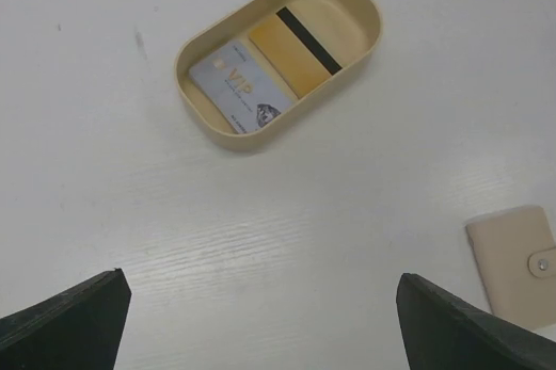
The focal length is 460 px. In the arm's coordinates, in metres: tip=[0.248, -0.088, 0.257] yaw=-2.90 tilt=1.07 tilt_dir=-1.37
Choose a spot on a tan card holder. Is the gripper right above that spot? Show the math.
Tan card holder: at (525, 264)
Spot straight below the gripper: (254, 300)
Gap right in the picture: about 0.247 m
Gap up in the picture: about 0.034 m
Picture right, in the arm's axes = (cos(yaw), sin(yaw)) = (cos(-2.90), sin(-2.90)) = (-0.971, -0.239)
Picture up, in the arm's axes = (-sin(yaw), cos(yaw)) = (0.239, -0.971)
Move = gap right * picture right + gap up * picture up = 0.247 * (-0.971, -0.239) + 0.034 * (0.239, -0.971) = (-0.232, -0.092) m
Target = tip + move = (0.248, -0.088) + (-0.232, -0.092) = (0.016, -0.180) m
Distance to move = sqrt((-0.232)^2 + (-0.092)^2) = 0.250 m
Lined up (within 0.02 m)? 0.250 >= 0.02, so no
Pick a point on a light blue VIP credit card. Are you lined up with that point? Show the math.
Light blue VIP credit card: at (236, 83)
Spot straight below the gripper: (254, 300)
Gap right in the picture: about -0.019 m
Gap up in the picture: about 0.192 m
Picture right, in the arm's axes = (cos(yaw), sin(yaw)) = (cos(-2.90), sin(-2.90)) = (-0.971, -0.239)
Picture up, in the arm's axes = (-sin(yaw), cos(yaw)) = (0.239, -0.971)
Move = gap right * picture right + gap up * picture up = -0.019 * (-0.971, -0.239) + 0.192 * (0.239, -0.971) = (0.064, -0.182) m
Target = tip + move = (0.248, -0.088) + (0.064, -0.182) = (0.312, -0.270) m
Distance to move = sqrt(0.064^2 + (-0.182)^2) = 0.193 m
Lined up (within 0.02 m)? 0.193 >= 0.02, so no
